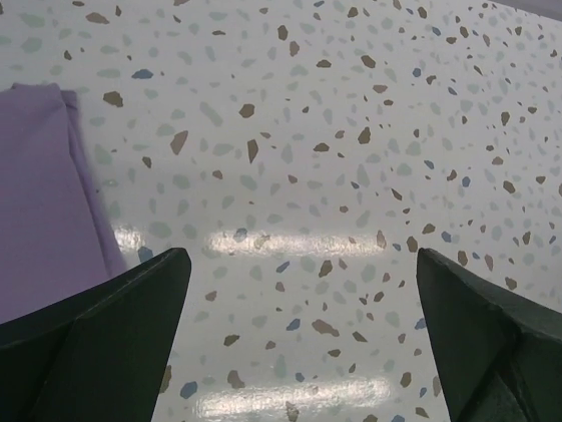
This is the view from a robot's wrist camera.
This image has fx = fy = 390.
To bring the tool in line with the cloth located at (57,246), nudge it left.
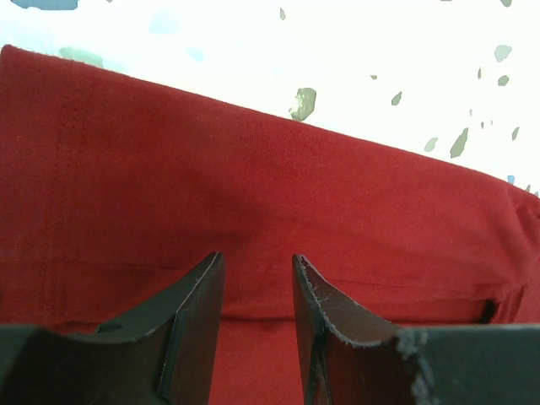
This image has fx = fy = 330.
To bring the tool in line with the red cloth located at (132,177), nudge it left.
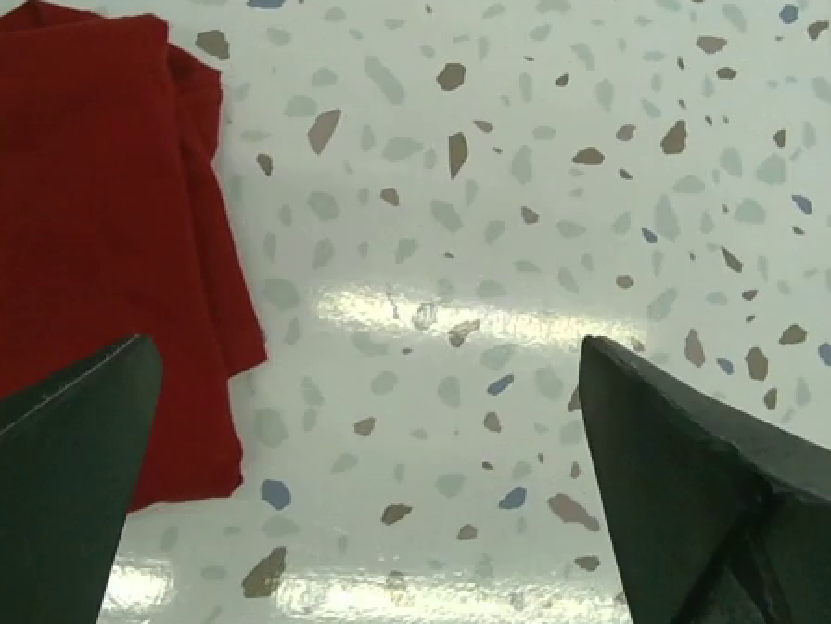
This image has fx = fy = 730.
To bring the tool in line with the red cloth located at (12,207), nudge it left.
